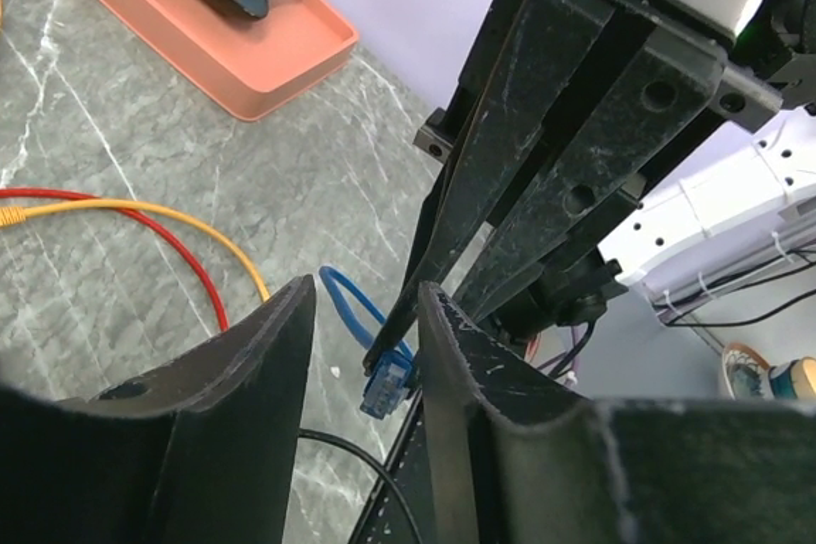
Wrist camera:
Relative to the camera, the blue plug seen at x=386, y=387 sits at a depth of 160 mm.
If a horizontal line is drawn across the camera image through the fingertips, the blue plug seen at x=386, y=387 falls below it.
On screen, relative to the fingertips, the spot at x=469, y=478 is lower.
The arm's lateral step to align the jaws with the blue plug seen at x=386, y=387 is 6 mm to the right.
